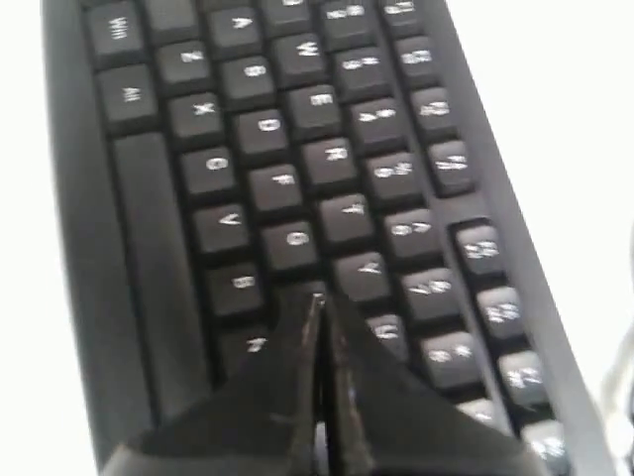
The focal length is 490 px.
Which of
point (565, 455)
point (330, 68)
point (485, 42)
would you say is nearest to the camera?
point (565, 455)

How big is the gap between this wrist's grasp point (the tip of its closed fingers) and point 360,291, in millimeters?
31

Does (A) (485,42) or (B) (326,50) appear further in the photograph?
(A) (485,42)

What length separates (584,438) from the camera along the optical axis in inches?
5.60

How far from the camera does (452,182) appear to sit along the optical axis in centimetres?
15.5

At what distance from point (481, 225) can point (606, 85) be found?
0.296ft

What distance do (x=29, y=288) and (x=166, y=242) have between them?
1.84 inches

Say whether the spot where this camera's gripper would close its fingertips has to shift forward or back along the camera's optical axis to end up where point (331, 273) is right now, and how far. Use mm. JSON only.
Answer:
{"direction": "forward", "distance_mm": 28}

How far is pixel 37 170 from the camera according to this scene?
0.162m

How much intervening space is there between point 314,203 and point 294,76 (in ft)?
0.142

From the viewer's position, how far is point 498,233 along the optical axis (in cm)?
15.4

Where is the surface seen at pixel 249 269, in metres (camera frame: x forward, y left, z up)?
(0.147, 0.020, -0.015)

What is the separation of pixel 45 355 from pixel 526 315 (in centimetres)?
14.6

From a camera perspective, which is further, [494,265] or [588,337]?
[588,337]

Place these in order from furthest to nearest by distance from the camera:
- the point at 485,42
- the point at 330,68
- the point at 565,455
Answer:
1. the point at 485,42
2. the point at 330,68
3. the point at 565,455

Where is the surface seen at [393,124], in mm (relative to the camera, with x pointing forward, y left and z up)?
(159, -25, 31)

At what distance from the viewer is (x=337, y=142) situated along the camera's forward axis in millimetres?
157

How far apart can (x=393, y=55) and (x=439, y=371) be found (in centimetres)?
10.3

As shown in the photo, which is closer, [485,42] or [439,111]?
[439,111]

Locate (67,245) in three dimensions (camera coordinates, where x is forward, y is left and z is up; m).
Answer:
(0.151, 0.076, -0.008)

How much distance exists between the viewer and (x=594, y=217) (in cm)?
18.1

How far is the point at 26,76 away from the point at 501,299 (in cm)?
17.2

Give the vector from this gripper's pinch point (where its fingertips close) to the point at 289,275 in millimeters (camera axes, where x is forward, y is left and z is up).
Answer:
(27, 10, 17)

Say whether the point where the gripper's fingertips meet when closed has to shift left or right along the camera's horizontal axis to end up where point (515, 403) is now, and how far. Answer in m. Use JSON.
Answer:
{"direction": "right", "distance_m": 0.056}

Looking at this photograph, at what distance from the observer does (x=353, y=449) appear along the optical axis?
0.176 feet

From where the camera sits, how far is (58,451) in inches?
5.70

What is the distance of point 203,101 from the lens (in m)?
0.158
